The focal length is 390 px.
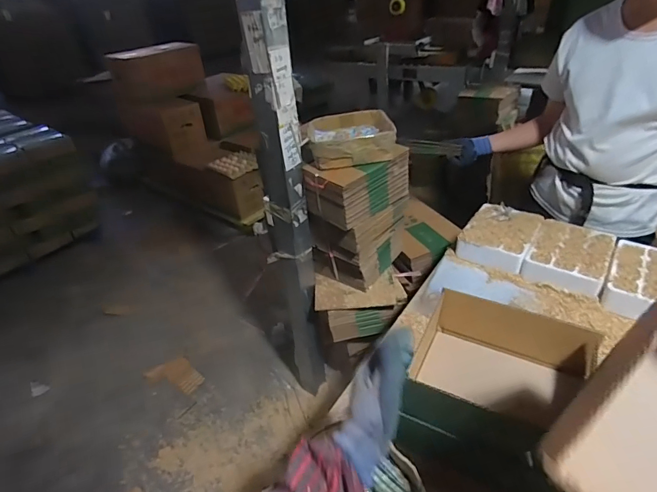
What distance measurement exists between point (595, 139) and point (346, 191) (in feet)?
2.187

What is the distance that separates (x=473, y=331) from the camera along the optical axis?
26.87 inches

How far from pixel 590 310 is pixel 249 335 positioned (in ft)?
5.029

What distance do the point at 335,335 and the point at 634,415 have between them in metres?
1.037

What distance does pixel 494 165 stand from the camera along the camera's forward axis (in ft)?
7.710

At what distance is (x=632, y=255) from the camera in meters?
1.017

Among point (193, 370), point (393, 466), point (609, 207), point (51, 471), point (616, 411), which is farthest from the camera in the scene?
point (193, 370)

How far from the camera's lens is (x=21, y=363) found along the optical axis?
198.2cm

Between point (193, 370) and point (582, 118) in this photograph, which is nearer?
point (582, 118)

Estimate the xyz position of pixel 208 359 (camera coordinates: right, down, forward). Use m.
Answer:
(-0.603, 0.571, 1.970)

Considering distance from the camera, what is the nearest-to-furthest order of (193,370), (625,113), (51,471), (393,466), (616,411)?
(616,411) < (393,466) < (625,113) < (51,471) < (193,370)

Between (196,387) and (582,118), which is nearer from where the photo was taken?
(582,118)

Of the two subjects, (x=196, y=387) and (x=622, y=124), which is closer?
(x=622, y=124)

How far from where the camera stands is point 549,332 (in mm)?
605

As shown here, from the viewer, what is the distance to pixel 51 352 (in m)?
2.056

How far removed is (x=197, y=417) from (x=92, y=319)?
1098 mm

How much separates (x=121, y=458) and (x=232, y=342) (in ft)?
2.211

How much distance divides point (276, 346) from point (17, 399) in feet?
3.902

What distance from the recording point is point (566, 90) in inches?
43.47

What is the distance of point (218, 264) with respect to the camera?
106.86 inches

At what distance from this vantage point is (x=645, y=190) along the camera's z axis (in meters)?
1.061

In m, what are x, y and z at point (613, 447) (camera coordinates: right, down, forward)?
(0.300, 0.213, 0.415)

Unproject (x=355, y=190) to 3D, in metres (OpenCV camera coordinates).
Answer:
(0.073, -0.151, 1.070)
